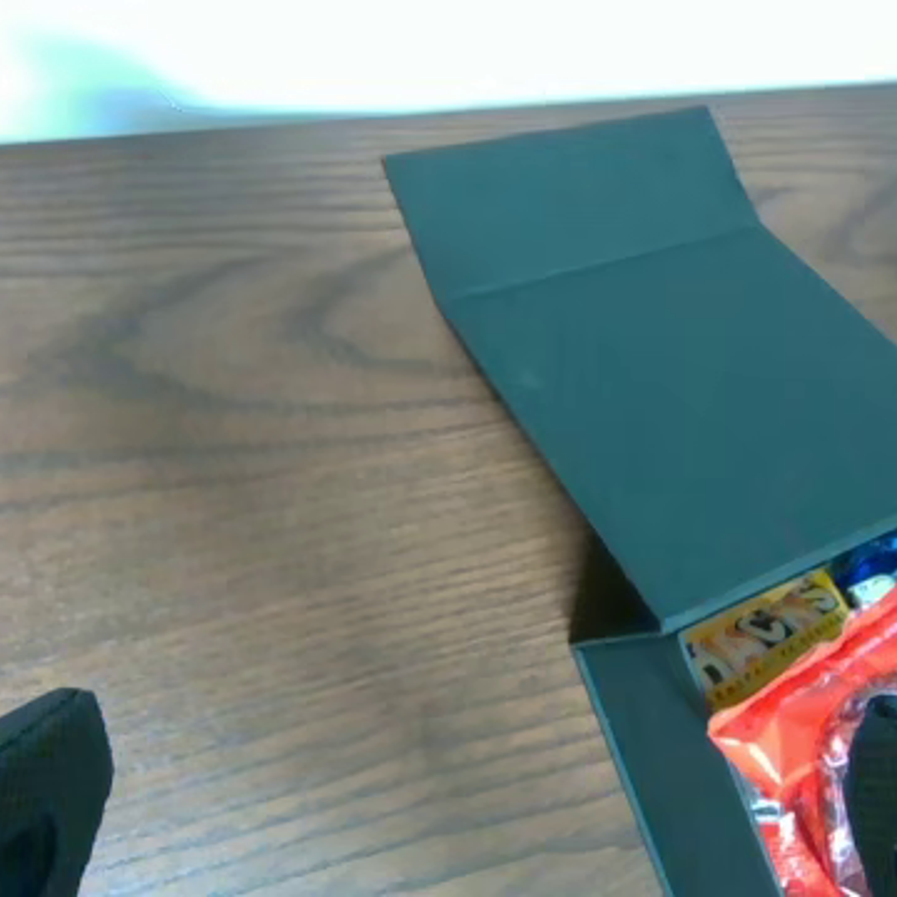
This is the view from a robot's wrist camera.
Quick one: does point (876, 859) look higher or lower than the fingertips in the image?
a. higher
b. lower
b
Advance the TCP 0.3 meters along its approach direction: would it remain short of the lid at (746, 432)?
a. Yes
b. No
b
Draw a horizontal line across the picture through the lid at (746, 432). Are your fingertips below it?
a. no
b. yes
b
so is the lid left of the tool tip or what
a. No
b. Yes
a
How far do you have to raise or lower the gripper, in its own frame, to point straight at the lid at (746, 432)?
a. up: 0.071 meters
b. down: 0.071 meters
b
